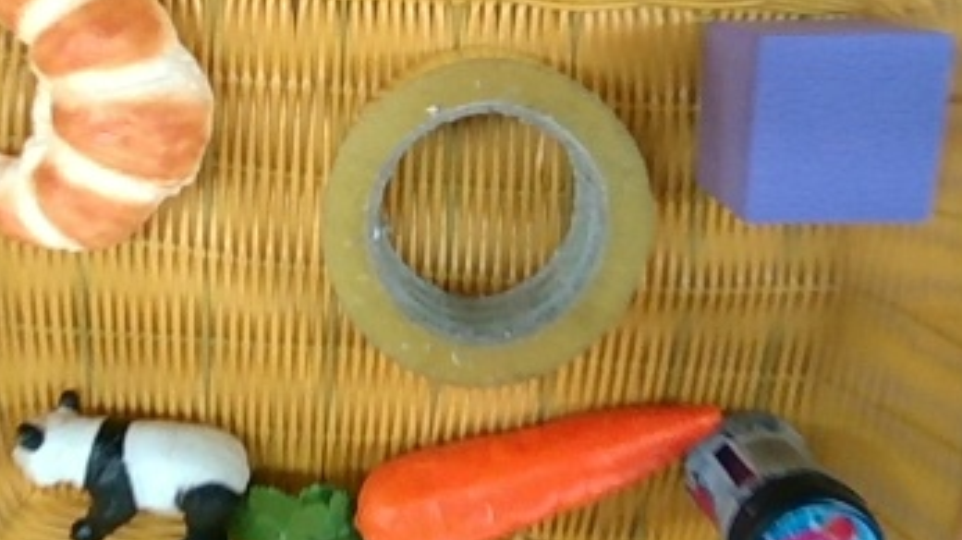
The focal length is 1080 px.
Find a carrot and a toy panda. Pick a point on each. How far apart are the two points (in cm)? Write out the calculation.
Carrot: at (439, 502), depth ~ 40.1 cm
Toy panda: at (137, 463), depth ~ 40.0 cm
Offset in the image plane ~ 11.4 cm
Depth offset = 40.1 - 40.0 = 0.1 cm
Straight-line distance = sqrt(offset in the image plane**2 + depth offset**2) = sqrt(11.4**2 + 0.1**2) = 11.4 cm
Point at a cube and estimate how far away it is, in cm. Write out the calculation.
Location: (819, 109)
Edge pixels: (700, 121), (943, 121)
Size in pixels = 943 - 700 = 243 px
Actual size ~ 7.8 cm
Depth = focal length * actual size / size in pixels = 1080 * 7.8 / 243 = 34.7 cm
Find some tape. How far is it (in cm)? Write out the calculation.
Location: (511, 336)
Edge pixels: (322, 222), (652, 222)
Size in pixels = 652 - 322 = 330 px
Actual size ~ 11.0 cm
Depth = focal length * actual size / size in pixels = 1080 * 11.0 / 330 = 36.0 cm
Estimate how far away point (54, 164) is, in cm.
36.1
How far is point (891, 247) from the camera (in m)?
0.394
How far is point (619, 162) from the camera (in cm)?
35.4
